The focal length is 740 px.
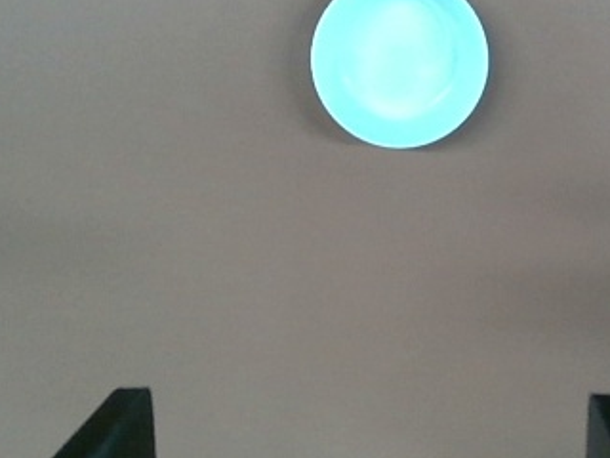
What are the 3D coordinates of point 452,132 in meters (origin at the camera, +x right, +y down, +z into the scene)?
(0.109, -0.071, 0.535)

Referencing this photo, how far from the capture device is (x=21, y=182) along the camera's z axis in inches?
23.13

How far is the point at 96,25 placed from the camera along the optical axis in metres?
0.545

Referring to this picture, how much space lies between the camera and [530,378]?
58.3 centimetres

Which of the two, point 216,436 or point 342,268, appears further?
point 216,436

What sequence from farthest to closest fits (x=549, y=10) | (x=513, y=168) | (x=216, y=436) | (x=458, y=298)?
(x=216, y=436), (x=458, y=298), (x=513, y=168), (x=549, y=10)

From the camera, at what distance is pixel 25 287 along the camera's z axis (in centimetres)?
61.3

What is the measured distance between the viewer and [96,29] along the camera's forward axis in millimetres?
546

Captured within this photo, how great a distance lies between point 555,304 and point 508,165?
11.8 centimetres

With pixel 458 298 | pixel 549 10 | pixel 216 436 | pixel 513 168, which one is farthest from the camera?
pixel 216 436

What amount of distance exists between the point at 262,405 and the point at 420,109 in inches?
10.66

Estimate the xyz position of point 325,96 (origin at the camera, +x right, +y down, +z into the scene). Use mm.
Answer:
(14, -91, 505)

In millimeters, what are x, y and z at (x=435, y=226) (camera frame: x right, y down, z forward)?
(99, -2, 557)

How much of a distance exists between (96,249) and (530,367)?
0.348 metres

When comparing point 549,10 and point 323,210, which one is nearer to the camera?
point 549,10

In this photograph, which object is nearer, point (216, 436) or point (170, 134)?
point (170, 134)

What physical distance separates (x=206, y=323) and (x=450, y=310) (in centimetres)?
18.9

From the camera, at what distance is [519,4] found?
0.501 meters

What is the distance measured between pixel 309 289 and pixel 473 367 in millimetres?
143

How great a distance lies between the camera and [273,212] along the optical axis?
57.0cm

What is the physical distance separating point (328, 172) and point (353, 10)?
0.123m

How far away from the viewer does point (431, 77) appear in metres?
0.510

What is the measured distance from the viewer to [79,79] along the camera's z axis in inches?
21.99
